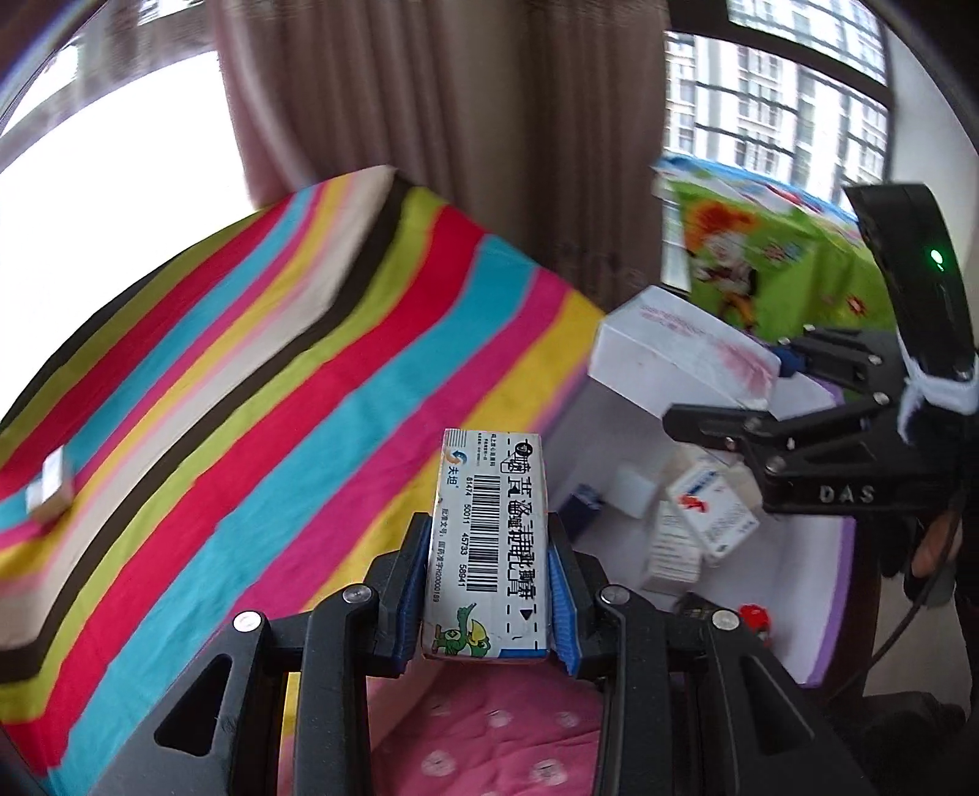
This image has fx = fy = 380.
<question>Can you estimate how far the narrow white medicine carton at pixel (487, 539) is from the pink quilted cover at pixel (484, 735)?</question>
<answer>17.5 cm.</answer>
<question>What would you say the width of the narrow white medicine carton at pixel (487, 539) is?</question>
<answer>3.2 cm.</answer>
<question>Camera distance of the narrow white medicine carton at pixel (487, 539)?</question>
<answer>9.9 cm.</answer>
<question>Estimate the camera's range to the pink quilted cover at pixel (484, 735).</question>
<answer>16.9 cm.</answer>
